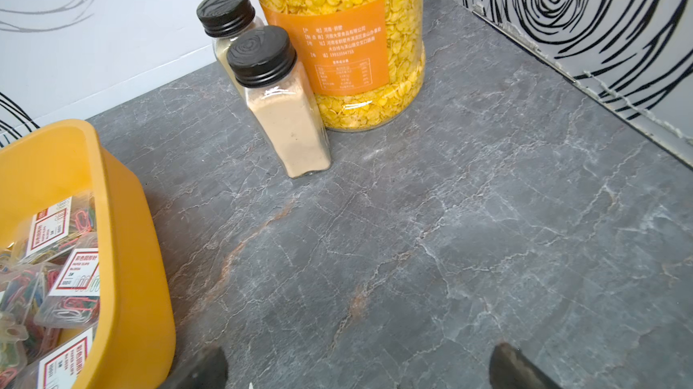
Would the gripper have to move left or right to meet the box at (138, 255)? Left
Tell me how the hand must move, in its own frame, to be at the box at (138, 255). Left by 0.153m, down by 0.026m and forward by 0.089m
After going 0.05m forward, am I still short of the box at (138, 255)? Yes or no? Yes
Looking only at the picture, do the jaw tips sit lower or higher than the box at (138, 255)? Lower
